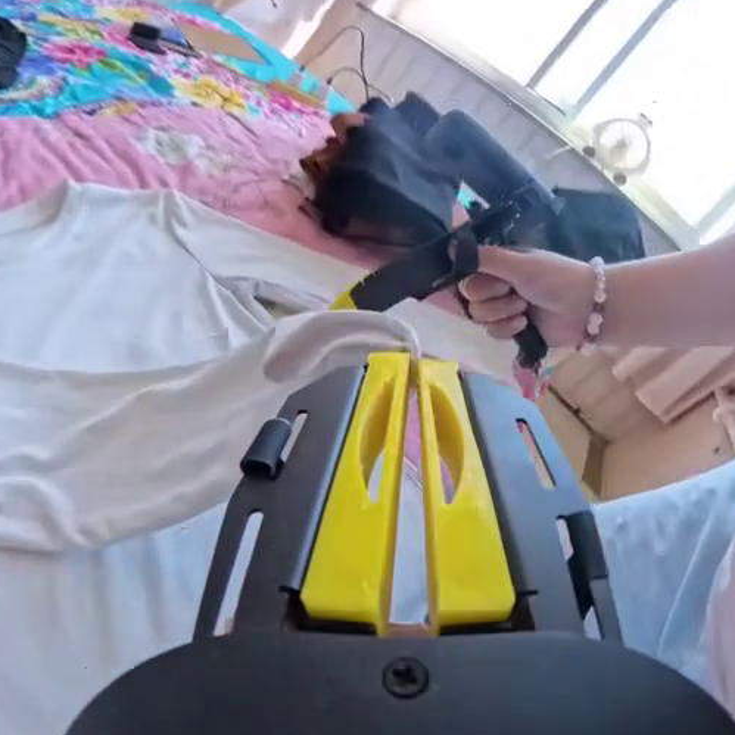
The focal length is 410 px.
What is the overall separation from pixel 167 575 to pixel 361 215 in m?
0.60

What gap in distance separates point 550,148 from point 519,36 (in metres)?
0.70

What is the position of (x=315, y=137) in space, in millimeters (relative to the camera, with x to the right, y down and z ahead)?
(-152, -612, 1020)

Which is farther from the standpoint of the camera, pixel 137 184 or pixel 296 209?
pixel 296 209

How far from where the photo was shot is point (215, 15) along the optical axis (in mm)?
1471

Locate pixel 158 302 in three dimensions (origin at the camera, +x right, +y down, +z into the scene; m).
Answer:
(-0.253, -0.075, 0.468)

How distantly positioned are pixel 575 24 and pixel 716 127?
0.85 m

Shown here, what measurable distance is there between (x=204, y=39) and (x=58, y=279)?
53.19 inches

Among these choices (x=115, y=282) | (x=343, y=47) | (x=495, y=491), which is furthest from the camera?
(x=343, y=47)

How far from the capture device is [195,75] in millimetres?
929

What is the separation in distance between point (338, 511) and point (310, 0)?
8.231 feet

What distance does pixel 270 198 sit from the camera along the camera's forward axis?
712mm

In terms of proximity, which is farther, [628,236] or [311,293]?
[628,236]

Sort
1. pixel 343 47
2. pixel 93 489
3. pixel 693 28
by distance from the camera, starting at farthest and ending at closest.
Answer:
1. pixel 343 47
2. pixel 693 28
3. pixel 93 489

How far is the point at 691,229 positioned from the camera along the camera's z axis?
1.52m

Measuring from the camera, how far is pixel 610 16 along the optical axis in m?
1.32

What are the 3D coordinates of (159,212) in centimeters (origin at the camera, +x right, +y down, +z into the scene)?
(-31.4, -22.4, 55.8)

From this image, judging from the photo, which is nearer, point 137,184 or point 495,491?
point 495,491

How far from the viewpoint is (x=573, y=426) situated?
6.635ft

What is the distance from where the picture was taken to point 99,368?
365 millimetres

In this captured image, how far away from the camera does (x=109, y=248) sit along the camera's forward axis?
0.48 m

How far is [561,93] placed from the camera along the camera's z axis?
1639 mm

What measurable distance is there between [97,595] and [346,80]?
2.33 metres
